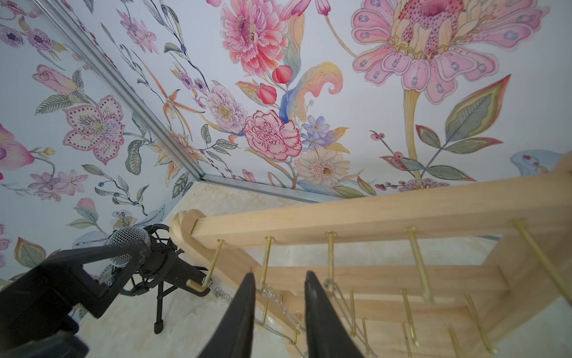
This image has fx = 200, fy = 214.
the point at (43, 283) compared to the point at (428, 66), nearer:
The point at (43, 283).
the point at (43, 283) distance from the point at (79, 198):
51.9cm.
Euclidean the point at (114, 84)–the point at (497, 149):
82.2cm.
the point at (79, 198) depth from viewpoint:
54.4cm.
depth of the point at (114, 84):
56.1cm.
